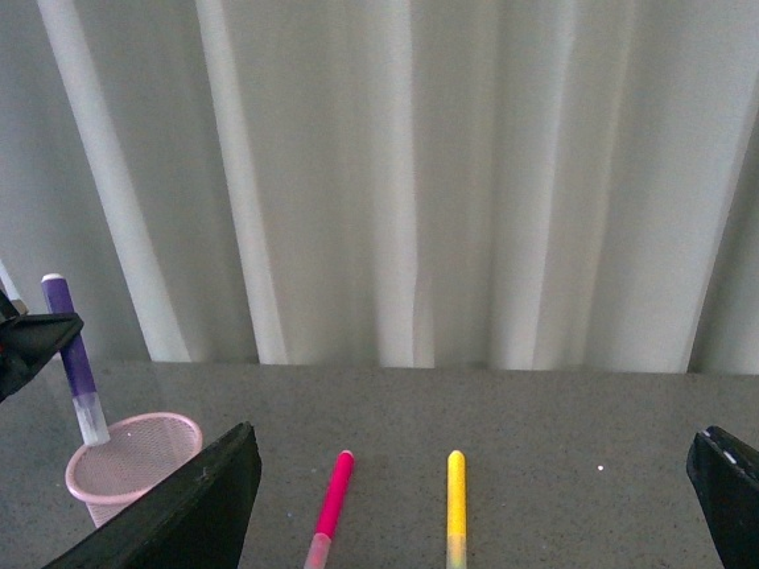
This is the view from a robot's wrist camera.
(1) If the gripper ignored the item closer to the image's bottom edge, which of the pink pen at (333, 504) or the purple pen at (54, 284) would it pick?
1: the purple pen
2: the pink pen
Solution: 1
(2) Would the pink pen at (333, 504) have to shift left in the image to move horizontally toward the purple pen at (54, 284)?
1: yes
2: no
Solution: 1
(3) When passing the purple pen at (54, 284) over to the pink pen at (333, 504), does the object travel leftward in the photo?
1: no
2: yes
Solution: 1
